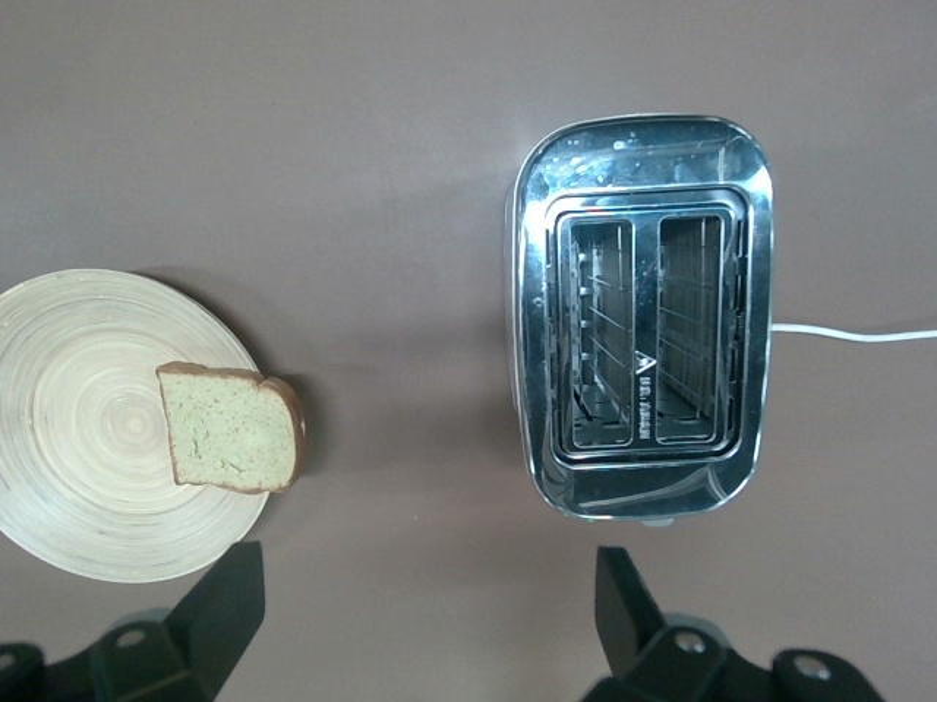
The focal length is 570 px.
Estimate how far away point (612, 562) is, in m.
0.136
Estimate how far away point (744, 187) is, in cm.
32.3
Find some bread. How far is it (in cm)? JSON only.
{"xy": [232, 420], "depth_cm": 50.0}
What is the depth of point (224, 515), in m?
0.547
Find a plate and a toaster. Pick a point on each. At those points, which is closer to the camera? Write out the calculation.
Plate: at (92, 503), depth ~ 56.1 cm
Toaster: at (641, 230), depth ~ 33.2 cm
Comparison: 33.2 < 56.1
Closer: toaster
